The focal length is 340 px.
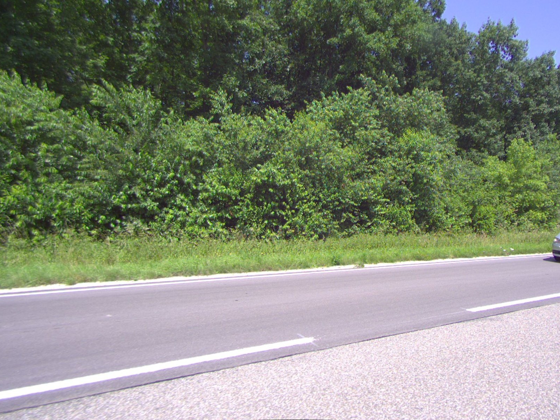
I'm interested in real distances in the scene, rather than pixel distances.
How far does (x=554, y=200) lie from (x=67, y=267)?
2842cm

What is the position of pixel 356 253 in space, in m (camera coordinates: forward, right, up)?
(11.26, 2.52, -1.37)

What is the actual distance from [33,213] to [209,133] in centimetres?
594

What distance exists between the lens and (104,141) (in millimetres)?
10101

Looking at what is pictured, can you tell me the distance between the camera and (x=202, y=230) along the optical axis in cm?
1187

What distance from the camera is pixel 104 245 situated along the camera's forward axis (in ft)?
34.0

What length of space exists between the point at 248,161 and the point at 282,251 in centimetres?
465

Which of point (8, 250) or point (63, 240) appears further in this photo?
point (63, 240)

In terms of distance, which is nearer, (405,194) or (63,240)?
(63,240)

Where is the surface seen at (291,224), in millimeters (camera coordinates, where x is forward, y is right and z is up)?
(13478, 442, -556)

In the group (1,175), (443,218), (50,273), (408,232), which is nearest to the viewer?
(50,273)

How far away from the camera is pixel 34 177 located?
34.8 ft

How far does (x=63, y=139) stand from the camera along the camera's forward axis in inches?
495

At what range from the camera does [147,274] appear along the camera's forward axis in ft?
25.1

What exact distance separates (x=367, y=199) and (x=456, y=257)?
181 inches

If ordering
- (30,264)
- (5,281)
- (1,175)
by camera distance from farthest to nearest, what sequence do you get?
1. (1,175)
2. (30,264)
3. (5,281)

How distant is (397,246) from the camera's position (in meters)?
12.8

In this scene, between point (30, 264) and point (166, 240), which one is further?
point (166, 240)

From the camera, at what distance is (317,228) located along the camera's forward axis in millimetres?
13794

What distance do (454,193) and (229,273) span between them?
1695 centimetres

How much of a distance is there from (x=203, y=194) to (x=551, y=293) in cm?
987

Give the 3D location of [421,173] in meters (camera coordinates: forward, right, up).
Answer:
(16.09, 6.73, 1.66)

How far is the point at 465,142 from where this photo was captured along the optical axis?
123 feet
